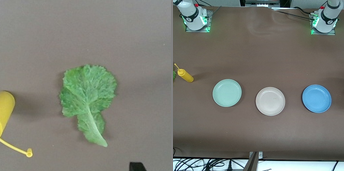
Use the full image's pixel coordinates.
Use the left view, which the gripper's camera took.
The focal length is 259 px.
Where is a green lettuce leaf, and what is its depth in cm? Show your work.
Pixel: (88, 93)
Endpoints: (81, 131), (92, 65)
Span in pixels = sqrt((92 - 81)**2 + (131 - 65)**2) = 67 px
Actual span ~ 14.0 cm
Depth = focal length * actual span / span in pixels = 259 * 14.0 / 67 = 54.1 cm
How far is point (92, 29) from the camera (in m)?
0.51
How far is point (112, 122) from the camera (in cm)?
55.6
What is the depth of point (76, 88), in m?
0.51
